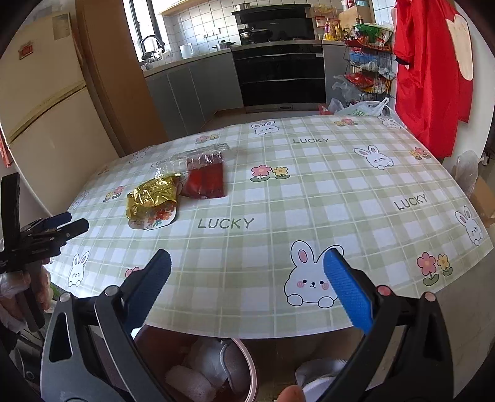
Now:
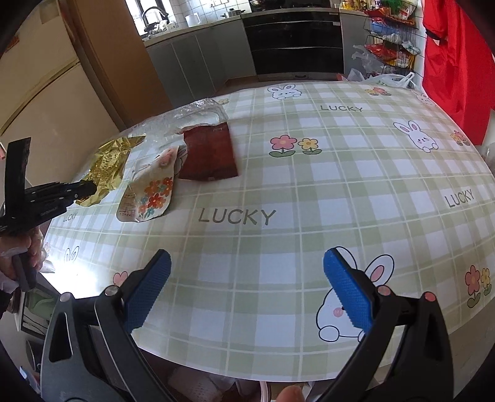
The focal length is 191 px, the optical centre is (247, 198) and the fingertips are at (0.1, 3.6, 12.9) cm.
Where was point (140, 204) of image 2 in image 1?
[148, 217]
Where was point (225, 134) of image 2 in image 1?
[216, 164]
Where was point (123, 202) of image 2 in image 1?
[133, 215]
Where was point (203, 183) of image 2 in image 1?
[200, 201]
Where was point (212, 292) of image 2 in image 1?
[208, 275]
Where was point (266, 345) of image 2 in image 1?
[249, 310]
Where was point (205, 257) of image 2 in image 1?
[203, 251]
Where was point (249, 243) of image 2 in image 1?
[235, 241]
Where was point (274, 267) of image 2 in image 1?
[252, 256]
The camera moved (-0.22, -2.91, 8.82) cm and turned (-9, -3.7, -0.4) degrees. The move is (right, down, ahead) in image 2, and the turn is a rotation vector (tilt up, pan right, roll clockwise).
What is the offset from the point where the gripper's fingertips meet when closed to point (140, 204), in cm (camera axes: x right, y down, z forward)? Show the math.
Match in image 1: (148, 217)
Lens distortion: too large to triangulate
Estimated depth ≈ 27.9 cm
Right of the camera ≈ -17.8 cm
Down from the camera ≈ 1.0 cm
From the fingertips = (right, down, depth) − fingertips = (-17.8, 1.0, 27.9) − (0.1, 3.6, 12.9) = (-17.9, -2.6, 15.0) cm
Would closing now pinch that exact spot? no
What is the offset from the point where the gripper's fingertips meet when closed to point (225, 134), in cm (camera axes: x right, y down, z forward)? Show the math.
Match in image 1: (216, 164)
Lens distortion: small
With the camera's turn undone = (216, 164) rotated by (9, 3.7, 0.4) degrees = (228, 132)
Parallax in x = 228 − 225 = 3 px, too small to triangulate
Estimated depth ≈ 32.0 cm
Right of the camera ≈ -4.0 cm
Down from the camera ≈ -11.3 cm
From the fingertips = (right, down, depth) − fingertips = (-4.0, -11.3, 32.0) − (0.1, 3.6, 12.9) = (-4.1, -14.9, 19.1) cm
Would closing now pinch that exact spot? no
